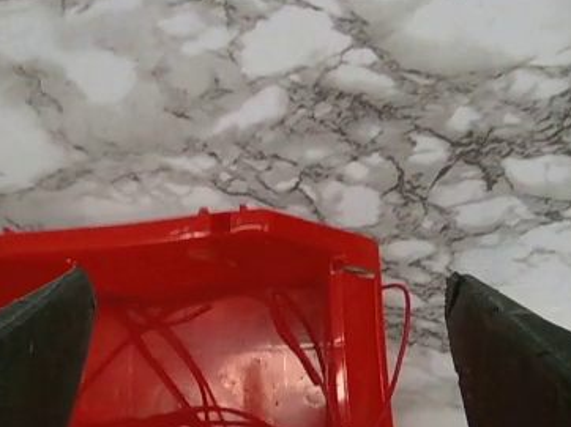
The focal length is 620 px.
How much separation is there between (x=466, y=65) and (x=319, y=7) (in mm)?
84

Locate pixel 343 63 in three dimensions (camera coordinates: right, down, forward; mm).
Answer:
(30, -77, 319)

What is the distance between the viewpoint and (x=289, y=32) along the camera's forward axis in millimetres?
328

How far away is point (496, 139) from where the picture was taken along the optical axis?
0.30m

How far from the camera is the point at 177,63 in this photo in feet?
1.08

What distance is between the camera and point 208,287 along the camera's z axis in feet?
0.90

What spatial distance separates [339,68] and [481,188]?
9.4cm

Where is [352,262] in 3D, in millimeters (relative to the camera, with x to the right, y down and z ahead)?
(26, 19, 242)

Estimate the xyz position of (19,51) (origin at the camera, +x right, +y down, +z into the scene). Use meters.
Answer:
(-0.147, -0.090, 0.342)

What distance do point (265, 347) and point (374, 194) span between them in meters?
0.09

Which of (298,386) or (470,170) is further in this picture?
(470,170)

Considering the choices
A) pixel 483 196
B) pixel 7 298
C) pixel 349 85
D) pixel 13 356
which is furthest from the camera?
pixel 349 85

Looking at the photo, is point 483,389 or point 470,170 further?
point 470,170

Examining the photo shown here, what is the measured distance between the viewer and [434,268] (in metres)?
0.28

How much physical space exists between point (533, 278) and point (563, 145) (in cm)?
6.8

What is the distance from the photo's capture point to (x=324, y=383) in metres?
0.27

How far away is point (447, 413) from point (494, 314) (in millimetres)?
161

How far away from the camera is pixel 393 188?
295mm

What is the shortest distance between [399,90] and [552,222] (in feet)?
0.32

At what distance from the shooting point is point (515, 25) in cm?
31.5

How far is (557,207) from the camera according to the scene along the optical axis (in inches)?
11.18

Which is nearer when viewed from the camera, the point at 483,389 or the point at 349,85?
the point at 483,389

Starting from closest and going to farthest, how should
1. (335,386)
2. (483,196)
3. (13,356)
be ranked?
(13,356), (335,386), (483,196)
